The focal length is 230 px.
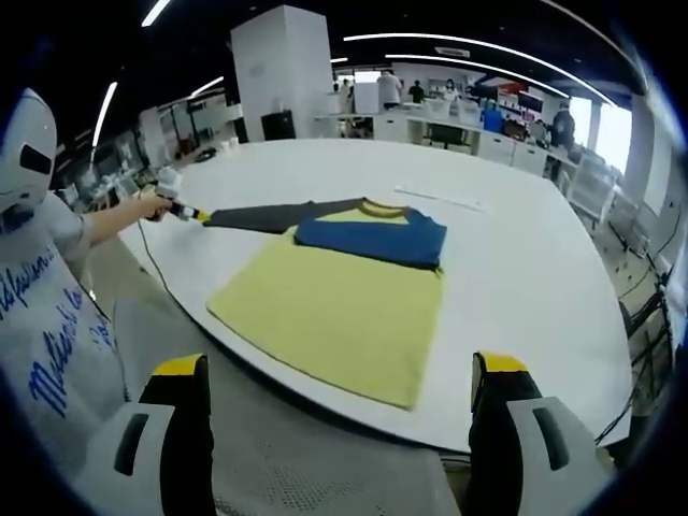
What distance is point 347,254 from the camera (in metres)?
0.434

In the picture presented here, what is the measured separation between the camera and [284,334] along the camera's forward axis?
12.33 inches

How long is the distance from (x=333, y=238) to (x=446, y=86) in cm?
665.9

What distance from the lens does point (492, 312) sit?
0.302 m

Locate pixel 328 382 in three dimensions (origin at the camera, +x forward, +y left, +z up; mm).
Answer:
(257, 14, -156)

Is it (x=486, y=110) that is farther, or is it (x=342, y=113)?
(x=342, y=113)

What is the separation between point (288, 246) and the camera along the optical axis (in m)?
0.467

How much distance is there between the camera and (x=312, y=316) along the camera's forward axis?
0.334 metres

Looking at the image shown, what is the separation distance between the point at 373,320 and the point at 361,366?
0.238ft

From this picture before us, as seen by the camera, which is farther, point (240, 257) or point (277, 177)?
point (277, 177)

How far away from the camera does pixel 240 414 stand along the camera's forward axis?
0.240 metres

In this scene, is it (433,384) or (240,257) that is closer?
(433,384)

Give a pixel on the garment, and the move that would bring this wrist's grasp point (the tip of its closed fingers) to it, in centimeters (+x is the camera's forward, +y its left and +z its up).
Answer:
[342,297], offset (23.0, 0.7, -0.6)

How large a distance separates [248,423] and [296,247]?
1.112 feet

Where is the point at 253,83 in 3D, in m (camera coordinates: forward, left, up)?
(2.264, 1.186, 2.402)

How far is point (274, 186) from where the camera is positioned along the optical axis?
734 mm

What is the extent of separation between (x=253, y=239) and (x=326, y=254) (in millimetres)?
194

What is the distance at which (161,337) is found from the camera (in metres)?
0.324
